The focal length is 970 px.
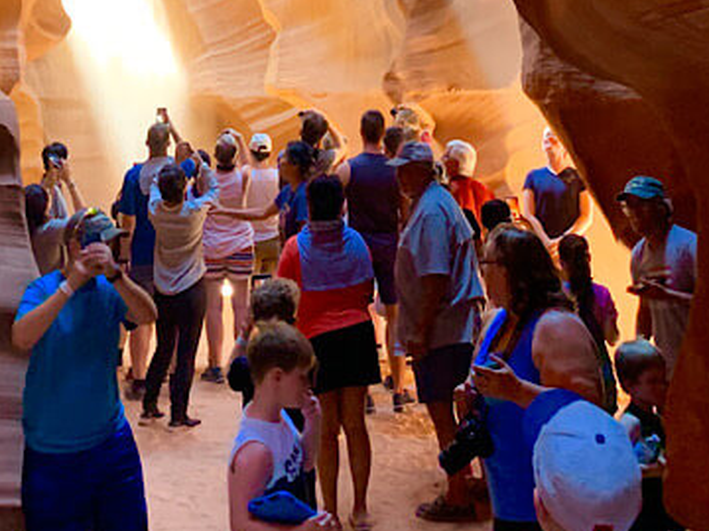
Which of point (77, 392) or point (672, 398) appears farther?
point (672, 398)

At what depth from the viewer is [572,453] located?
1.51m

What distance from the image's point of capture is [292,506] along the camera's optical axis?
2.14 metres

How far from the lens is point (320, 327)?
389 centimetres

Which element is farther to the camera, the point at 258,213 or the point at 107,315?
the point at 258,213

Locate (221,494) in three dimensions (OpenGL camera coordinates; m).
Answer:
(-0.62, -1.07, -4.57)

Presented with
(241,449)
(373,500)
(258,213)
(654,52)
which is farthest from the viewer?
(258,213)

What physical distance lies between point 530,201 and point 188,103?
1195cm

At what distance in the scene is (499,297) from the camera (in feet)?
8.79

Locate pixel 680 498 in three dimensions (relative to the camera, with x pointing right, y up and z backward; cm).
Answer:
(107, -76, -336)

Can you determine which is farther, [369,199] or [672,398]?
[369,199]

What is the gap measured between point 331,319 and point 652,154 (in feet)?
6.55

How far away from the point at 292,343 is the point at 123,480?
0.71 m

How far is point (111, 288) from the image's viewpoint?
2.63 m

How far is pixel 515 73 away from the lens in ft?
30.4

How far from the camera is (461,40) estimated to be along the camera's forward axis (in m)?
9.54

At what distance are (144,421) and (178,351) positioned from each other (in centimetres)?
53

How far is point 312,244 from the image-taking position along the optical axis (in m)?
3.90

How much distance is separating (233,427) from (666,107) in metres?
3.18

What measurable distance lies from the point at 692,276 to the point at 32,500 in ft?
7.74

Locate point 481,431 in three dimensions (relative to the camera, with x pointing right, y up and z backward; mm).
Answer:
(319, -420, -2538)

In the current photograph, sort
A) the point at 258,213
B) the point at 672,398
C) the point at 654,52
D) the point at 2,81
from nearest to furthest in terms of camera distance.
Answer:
the point at 654,52 < the point at 672,398 < the point at 258,213 < the point at 2,81

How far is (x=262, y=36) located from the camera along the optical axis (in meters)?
15.8
